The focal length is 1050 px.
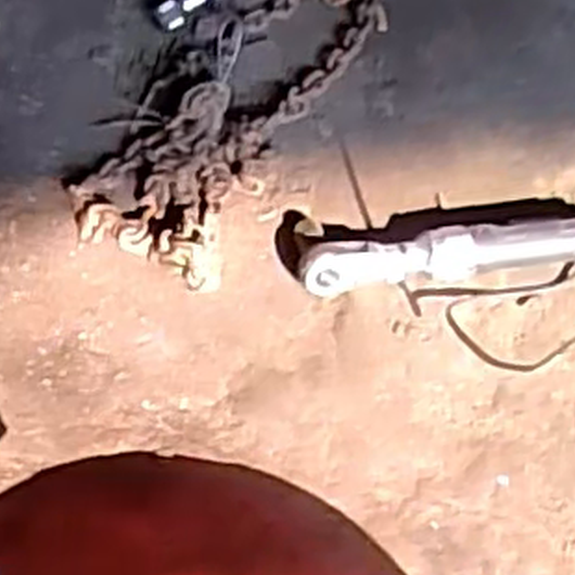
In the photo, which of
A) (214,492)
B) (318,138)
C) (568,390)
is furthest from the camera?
(318,138)

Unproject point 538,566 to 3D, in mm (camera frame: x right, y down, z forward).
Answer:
(170, 189, 704)

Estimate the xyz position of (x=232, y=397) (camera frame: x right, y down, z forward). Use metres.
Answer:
(-0.040, 0.081, 0.766)

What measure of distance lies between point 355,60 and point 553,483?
0.43 m

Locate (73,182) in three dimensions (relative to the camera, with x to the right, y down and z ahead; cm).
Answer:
(-18.1, -8.8, 89.6)

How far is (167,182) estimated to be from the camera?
88.0 cm

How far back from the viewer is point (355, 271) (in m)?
0.81

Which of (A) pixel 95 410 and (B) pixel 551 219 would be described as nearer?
(A) pixel 95 410

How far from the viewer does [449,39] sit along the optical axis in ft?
3.31

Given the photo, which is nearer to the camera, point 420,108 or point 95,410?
point 95,410

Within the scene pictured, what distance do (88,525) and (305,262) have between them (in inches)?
10.10

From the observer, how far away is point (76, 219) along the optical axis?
85.6 cm

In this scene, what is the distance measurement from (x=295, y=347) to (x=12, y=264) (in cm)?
23.5

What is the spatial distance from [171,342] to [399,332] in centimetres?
17.3

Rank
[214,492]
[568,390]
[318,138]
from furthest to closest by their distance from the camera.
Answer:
[318,138] → [568,390] → [214,492]

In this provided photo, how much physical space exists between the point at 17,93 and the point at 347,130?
0.30 meters

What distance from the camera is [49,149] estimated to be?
93.0cm

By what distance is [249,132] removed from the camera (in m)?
0.90

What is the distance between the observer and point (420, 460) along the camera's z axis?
0.74 meters

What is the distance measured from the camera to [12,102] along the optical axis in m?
0.96

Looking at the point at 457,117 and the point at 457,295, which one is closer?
the point at 457,295

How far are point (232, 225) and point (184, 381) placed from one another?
0.497ft

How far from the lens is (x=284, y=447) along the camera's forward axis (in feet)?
2.43
